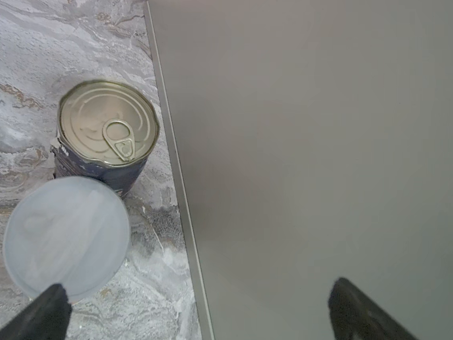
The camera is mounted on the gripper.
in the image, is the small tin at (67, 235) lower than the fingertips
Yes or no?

No.

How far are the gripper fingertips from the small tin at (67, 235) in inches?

About 4.5 inches from the small tin at (67, 235).

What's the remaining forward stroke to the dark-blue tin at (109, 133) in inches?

4.7 inches more.

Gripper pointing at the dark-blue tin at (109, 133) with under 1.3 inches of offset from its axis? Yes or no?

no

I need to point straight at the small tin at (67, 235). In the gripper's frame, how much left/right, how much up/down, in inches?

You'd move 3.2 inches left and 1.5 inches down.

